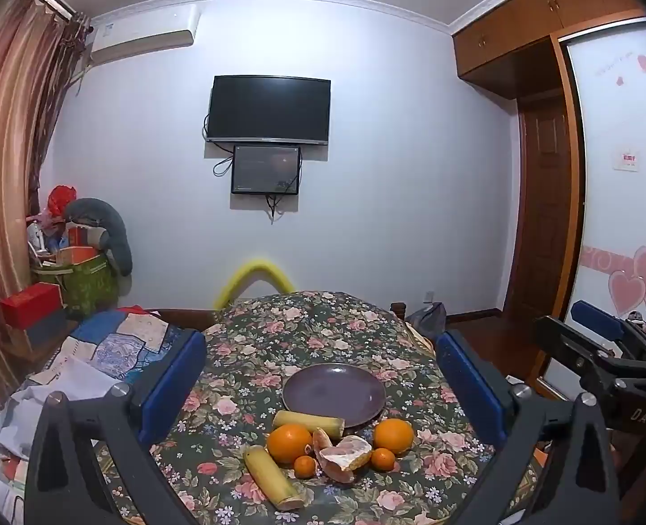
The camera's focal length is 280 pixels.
Of the two, the purple plate seen at (333, 394) and the small tangerine seen at (304, 466), which is closest to the camera?
A) the purple plate
B) the small tangerine
B
Of the two, the round table seen at (276, 349) and the dark TV seen at (270, 110), which is closest to the camera?
A) the round table
B) the dark TV
A
Of the two, the small screen seen at (266, 169) and the surface at (214, 402), which is closest to the camera?
A) the small screen seen at (266, 169)
B) the surface at (214, 402)
B
Of the two, the surface at (404, 271) and the surface at (183, 323), which is closest to the camera?
A) the surface at (404, 271)
B) the surface at (183, 323)
B
Of the two, the surface at (393, 21) and the surface at (276, 453), which is closest to the camera?
A) the surface at (393, 21)
B) the surface at (276, 453)
B
Range to the surface at (194, 288)?
A) 300 cm
B) 164 cm
B
What's the depth to the surface at (290, 17)?
A) 40 cm
B) 73 cm
C) 134 cm
D) 22 cm
C
